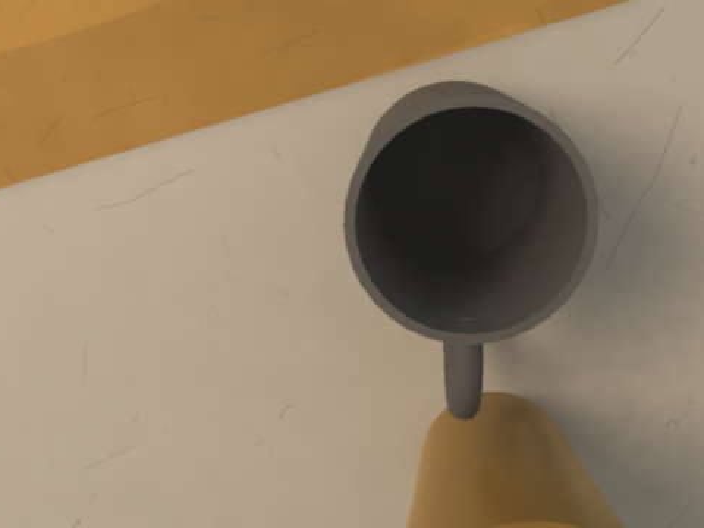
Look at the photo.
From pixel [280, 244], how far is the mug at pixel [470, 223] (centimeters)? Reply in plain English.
The straight-line distance between pixel [280, 244] and the mug at pixel [470, 223] is 7.0 cm.
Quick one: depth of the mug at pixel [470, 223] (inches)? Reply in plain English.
The mug at pixel [470, 223] is at a depth of 12.4 in.
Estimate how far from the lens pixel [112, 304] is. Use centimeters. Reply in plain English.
The depth of pixel [112, 304] is 33.6 cm.
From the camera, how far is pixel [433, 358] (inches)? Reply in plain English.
From the lens, pixel [433, 358] is about 13.1 in away.
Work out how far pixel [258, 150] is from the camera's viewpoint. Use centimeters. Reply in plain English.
Seen from the camera, pixel [258, 150] lies at a depth of 31.8 cm.
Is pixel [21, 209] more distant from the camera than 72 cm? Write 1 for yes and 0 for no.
0
